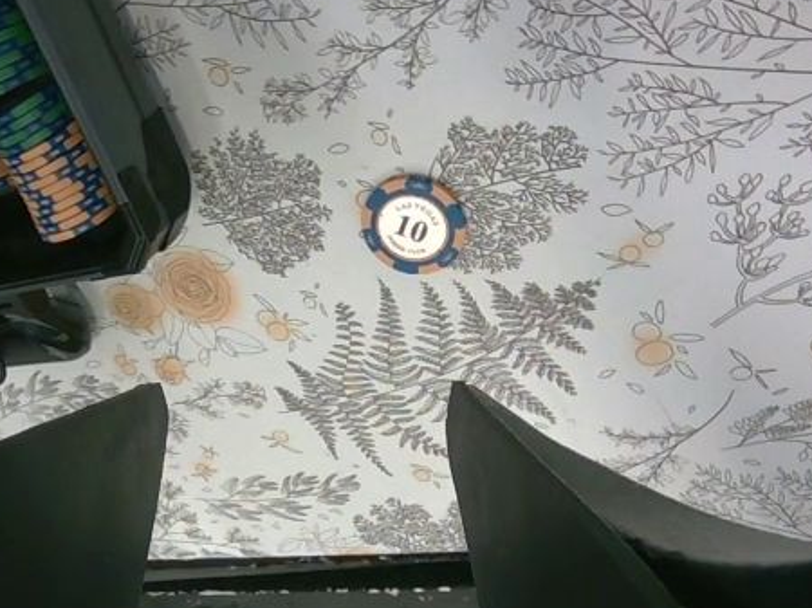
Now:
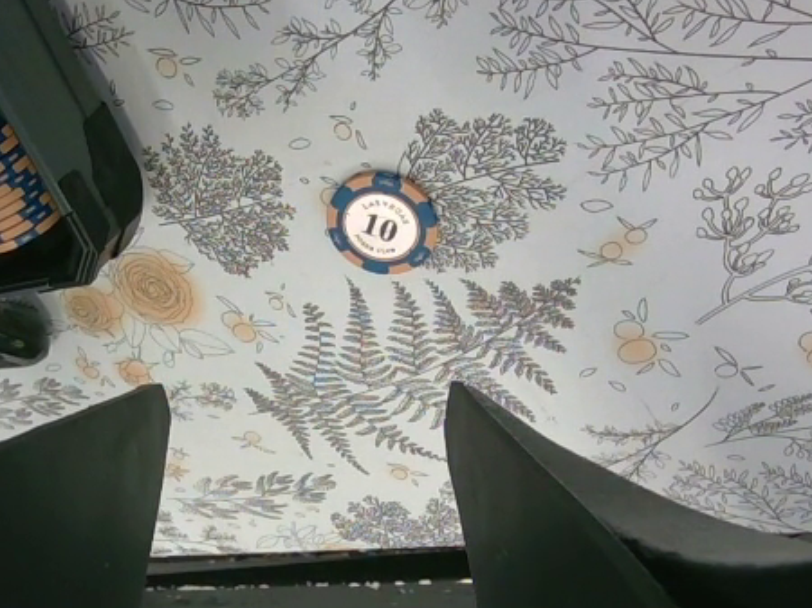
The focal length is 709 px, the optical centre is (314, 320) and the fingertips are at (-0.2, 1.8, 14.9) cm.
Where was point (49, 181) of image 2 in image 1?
[109, 173]
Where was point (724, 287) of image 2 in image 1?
[738, 290]
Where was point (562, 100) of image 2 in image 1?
[584, 109]
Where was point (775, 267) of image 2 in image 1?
[786, 271]
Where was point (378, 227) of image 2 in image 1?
[409, 229]
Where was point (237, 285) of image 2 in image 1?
[273, 284]
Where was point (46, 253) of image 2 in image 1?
[100, 243]
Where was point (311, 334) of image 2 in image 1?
[341, 333]
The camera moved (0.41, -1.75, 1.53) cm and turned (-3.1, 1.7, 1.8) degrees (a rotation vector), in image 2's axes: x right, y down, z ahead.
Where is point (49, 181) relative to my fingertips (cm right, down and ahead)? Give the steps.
Match in image 1: (109, 173)
Lens distortion: small
With the camera's turn undone = (109, 173) rotated by (3.1, -1.7, -1.8) degrees = (78, 138)
Disparity in y = 138 - 181 = -43 px
Pixels from centre = 138 - 320 = -182 px
Depth = (focal length * move down - pixels from centre * move ahead) / disparity = (709 * (-1.75) - (-182) * 1.53) / (-43) = (-1240.75 - (-278.46)) / (-43) = -962.29 / (-43) = 22.4 cm
Right of the camera = (x - centre x) * depth / focal length = (49 - 314) * 22.4 / 709 = -8.4 cm
Down from the camera = (y - centre y) * depth / focal length = (181 - 320) * 22.4 / 709 = -4.4 cm
From the fingertips = (right, down, depth) - fingertips = (-8.4, -4.4, 22.4) - (-0.2, 1.8, 14.9) = (-8.2, -6.2, 7.5) cm
Between the fingers? no
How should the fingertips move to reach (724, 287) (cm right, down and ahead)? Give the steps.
Match in image 1: (738, 290)
Lens distortion: small
With the camera's turn undone = (738, 290) rotated by (3.1, -1.7, -1.8) degrees = (710, 239)
Disparity in y = 239 - 287 = -48 px
Pixels from centre = 239 - 320 = -81 px
Depth = (focal length * move down - pixels from centre * move ahead) / disparity = (709 * (-1.75) - (-81) * 1.53) / (-48) = (-1240.75 - (-123.93)) / (-48) = -1116.82 / (-48) = 23.3 cm
Right of the camera = (x - centre x) * depth / focal length = (724 - 314) * 23.3 / 709 = 13.5 cm
Down from the camera = (y - centre y) * depth / focal length = (287 - 320) * 23.3 / 709 = -1.1 cm
From the fingertips = (right, down, depth) - fingertips = (13.5, -1.1, 23.3) - (-0.2, 1.8, 14.9) = (13.7, -2.9, 8.4) cm
Between the fingers? no
